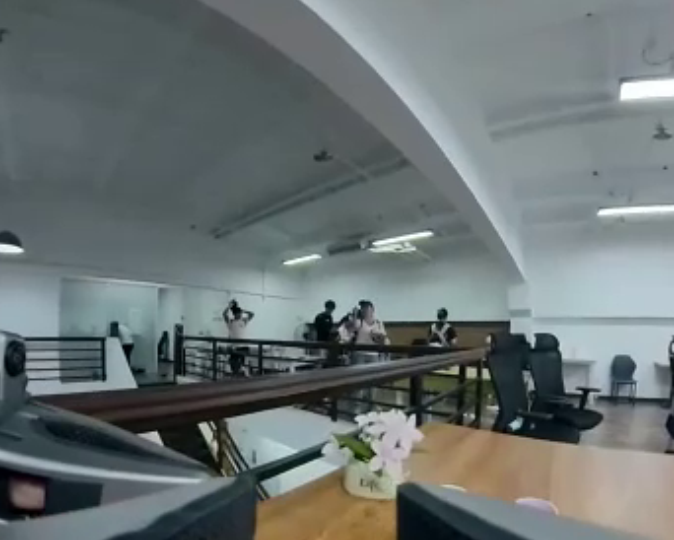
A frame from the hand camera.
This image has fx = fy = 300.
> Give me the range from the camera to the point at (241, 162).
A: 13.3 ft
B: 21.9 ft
A: 13.3 ft
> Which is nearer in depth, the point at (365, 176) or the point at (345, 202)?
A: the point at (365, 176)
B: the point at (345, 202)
A: the point at (365, 176)
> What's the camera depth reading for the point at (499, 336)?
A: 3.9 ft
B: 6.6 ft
B: 6.6 ft
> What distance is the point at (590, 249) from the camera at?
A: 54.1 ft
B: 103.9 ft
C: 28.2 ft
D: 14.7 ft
D: 14.7 ft
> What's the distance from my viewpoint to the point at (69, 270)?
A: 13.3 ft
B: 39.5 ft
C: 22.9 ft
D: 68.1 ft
A: 13.3 ft
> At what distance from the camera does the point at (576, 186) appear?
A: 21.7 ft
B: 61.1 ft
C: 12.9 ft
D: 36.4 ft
C: 12.9 ft
